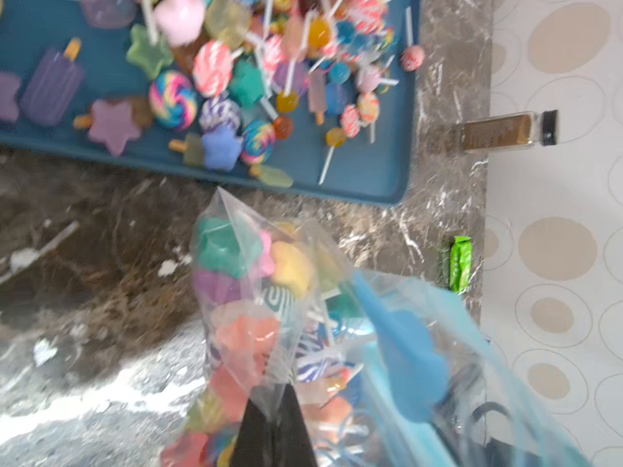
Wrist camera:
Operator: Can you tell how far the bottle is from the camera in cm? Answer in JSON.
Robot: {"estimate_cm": 41.6}
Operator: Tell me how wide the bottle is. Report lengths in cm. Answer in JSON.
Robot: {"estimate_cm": 4.4}
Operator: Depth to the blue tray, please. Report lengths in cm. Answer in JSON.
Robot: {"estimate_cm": 30.5}
